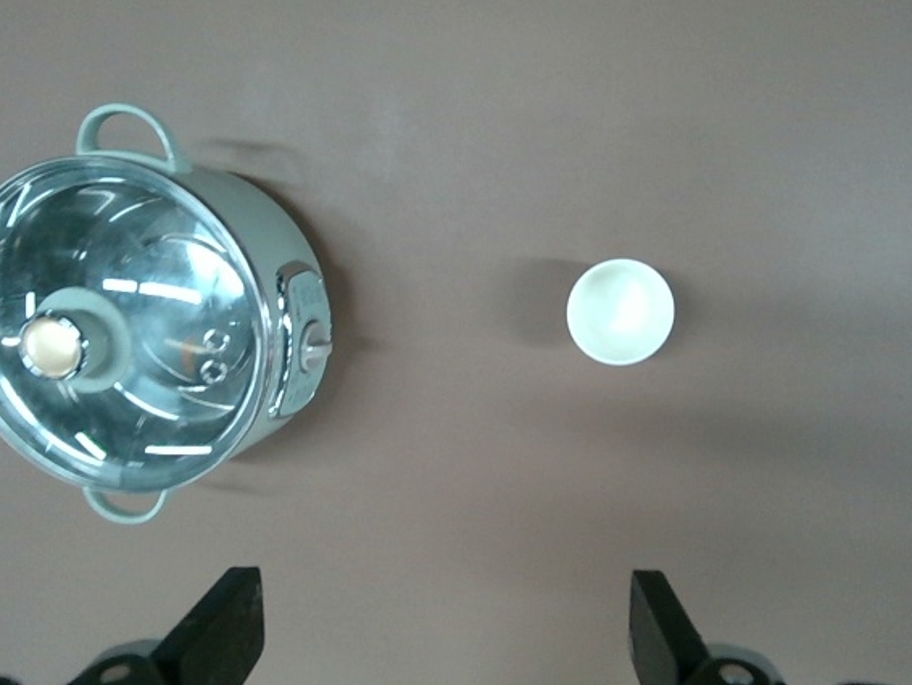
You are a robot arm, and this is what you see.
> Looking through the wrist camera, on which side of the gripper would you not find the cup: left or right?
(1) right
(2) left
(2) left
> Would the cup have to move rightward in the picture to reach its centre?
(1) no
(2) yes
(1) no
